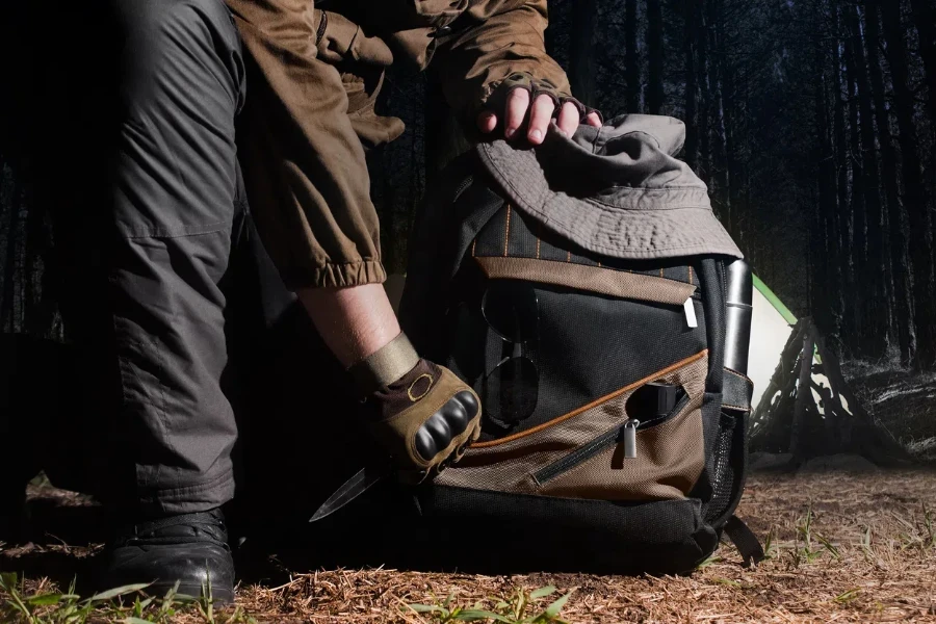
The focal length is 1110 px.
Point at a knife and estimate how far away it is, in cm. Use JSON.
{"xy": [353, 489], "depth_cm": 114.8}
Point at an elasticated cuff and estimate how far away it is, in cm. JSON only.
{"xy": [336, 276], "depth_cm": 106.9}
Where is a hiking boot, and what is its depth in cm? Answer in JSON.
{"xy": [173, 556], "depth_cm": 105.9}
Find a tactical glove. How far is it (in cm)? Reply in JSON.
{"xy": [418, 411], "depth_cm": 108.4}
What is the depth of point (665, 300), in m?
1.165
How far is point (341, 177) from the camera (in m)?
1.065
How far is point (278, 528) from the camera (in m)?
1.227
